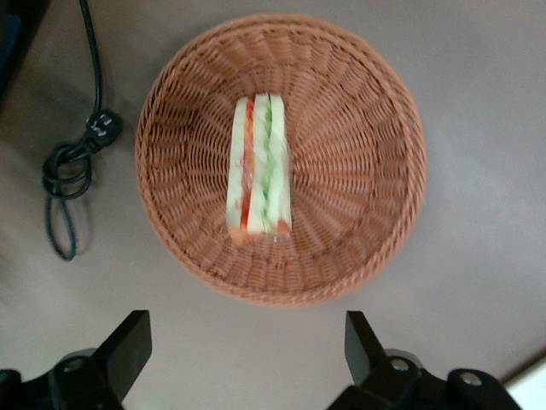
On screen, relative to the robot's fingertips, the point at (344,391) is lower.
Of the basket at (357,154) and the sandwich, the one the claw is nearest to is the sandwich.
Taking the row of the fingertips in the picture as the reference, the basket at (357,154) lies above it.
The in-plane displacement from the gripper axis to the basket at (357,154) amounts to 4.0 inches to the right and 3.1 inches up.
